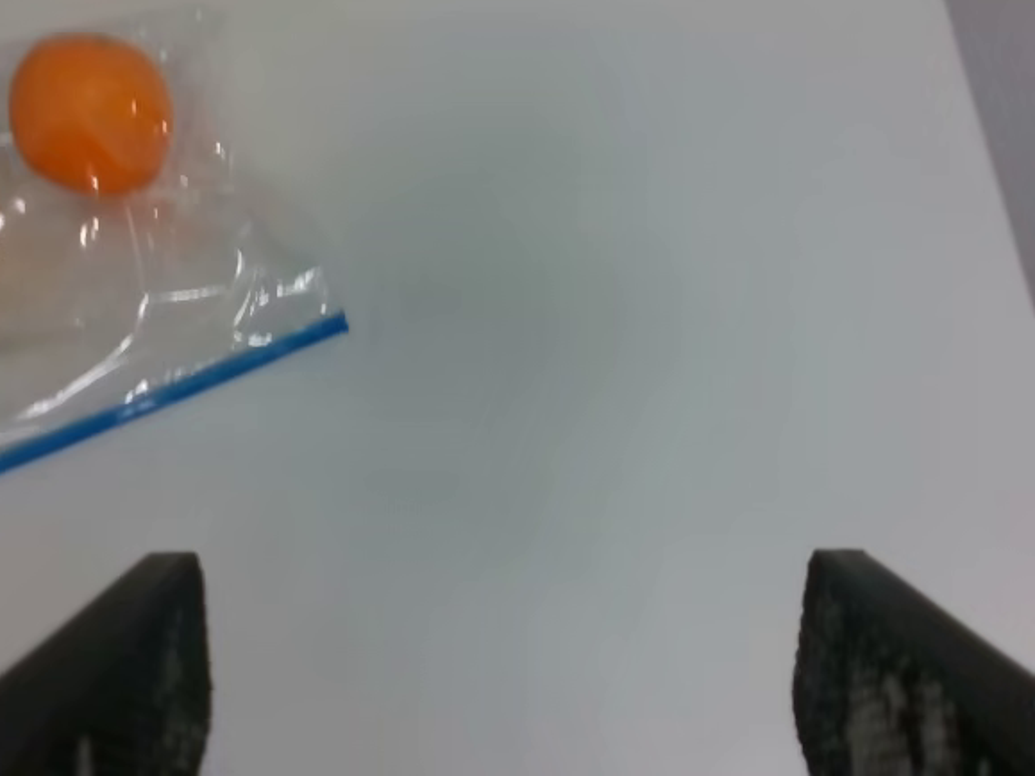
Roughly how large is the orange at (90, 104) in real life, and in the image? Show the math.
Actual span ≈ 7.3 cm
Opposite edges: (90, 34), (90, 192)
Apparent span = 192 - 34 = 158 px
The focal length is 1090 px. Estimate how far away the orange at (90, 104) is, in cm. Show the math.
Depth = focal length · actual span / apparent span = 1090 · 7.3 / 158 = 50.4 cm
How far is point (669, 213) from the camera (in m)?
0.550
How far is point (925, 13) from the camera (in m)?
0.620
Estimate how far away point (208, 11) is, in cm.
61.9
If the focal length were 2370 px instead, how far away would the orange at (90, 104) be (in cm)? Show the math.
Depth = focal length · actual span / apparent span = 2370 · 7.3 / 158 = 109.5 cm
